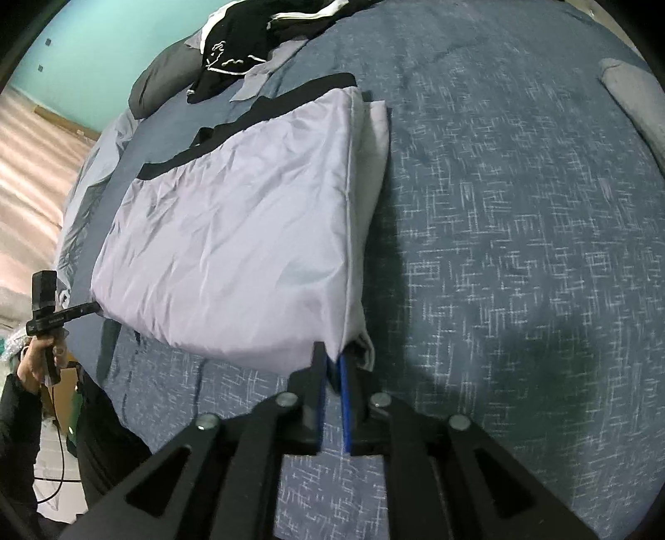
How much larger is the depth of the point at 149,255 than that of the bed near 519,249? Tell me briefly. Approximately 11.1 centimetres.
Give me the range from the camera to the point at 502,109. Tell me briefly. Estimated at 16.6 centimetres.
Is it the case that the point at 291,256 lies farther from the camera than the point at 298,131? no
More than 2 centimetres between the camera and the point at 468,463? yes
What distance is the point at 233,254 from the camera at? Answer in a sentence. That's 18.2 centimetres.
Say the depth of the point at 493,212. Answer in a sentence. The point at 493,212 sits about 15.5 centimetres away.
